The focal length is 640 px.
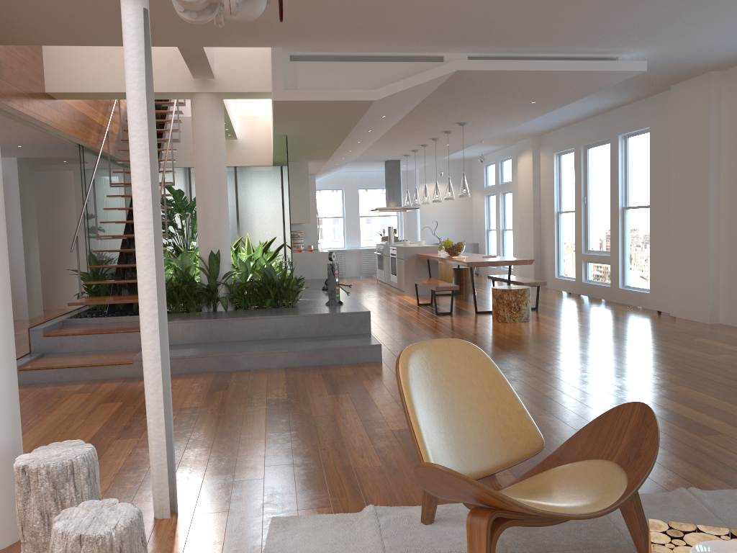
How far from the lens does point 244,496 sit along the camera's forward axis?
9.28 feet

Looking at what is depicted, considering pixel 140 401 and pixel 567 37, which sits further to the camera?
pixel 567 37

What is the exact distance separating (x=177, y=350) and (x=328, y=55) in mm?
2907

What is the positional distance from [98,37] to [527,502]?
4754mm

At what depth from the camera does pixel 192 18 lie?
2952 millimetres

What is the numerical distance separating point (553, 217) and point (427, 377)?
9292 millimetres

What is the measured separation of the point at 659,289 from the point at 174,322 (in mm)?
5886

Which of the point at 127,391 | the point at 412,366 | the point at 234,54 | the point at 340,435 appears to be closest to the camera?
the point at 412,366

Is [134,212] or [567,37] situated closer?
[134,212]

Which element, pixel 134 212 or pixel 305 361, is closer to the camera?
pixel 134 212

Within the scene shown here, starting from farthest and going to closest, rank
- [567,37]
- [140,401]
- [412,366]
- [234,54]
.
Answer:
[234,54], [567,37], [140,401], [412,366]

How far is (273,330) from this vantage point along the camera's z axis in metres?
6.03

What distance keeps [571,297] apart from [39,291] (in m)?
8.21

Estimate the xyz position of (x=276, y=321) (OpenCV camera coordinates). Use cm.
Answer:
(-87, 42, 603)

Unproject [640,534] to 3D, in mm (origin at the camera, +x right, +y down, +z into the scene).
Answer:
(896, 851, 2105)

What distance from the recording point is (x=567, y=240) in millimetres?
10687

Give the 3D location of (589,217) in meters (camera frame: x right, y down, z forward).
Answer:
(3.43, -0.92, 9.90)

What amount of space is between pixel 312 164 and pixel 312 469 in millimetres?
8157

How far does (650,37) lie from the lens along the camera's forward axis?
5426 mm

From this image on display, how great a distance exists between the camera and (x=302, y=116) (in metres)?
6.17

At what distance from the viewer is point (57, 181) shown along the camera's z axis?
1045 centimetres

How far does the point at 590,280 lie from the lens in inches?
391

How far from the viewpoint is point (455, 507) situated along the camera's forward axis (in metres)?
2.64
